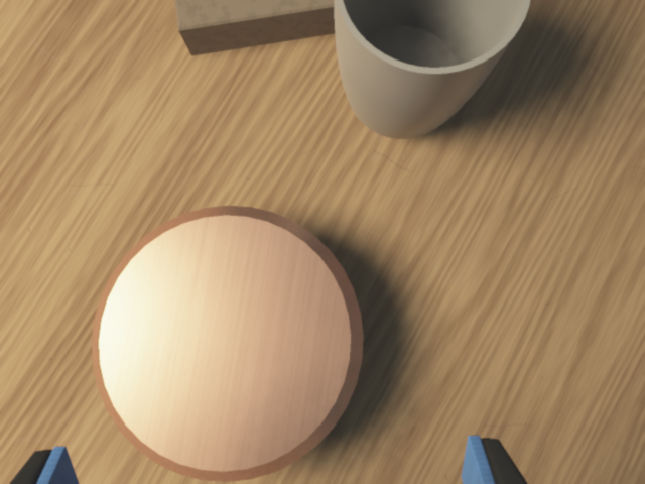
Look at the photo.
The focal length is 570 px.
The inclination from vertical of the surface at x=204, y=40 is 0°.
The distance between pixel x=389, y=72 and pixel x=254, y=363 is 93mm.
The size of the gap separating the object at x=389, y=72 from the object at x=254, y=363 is 45mm.
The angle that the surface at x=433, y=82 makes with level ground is 90°.
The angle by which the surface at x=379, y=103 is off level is 87°.
